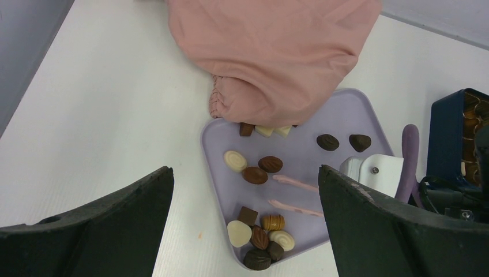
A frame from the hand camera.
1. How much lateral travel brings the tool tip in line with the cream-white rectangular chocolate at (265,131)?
Right 2.9 cm
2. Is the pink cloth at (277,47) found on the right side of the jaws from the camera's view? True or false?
True
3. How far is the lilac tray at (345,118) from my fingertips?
Approximately 33.7 cm
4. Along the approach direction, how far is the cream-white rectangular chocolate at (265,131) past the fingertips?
Approximately 17.1 cm
